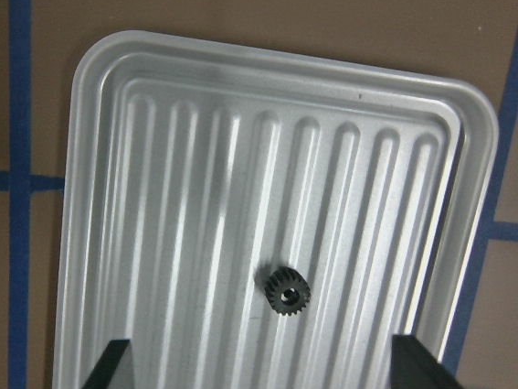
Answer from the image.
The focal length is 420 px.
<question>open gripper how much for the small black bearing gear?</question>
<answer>0.020 metres</answer>
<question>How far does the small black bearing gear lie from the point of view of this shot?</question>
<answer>0.215 metres</answer>
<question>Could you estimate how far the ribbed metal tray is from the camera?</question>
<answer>0.207 metres</answer>
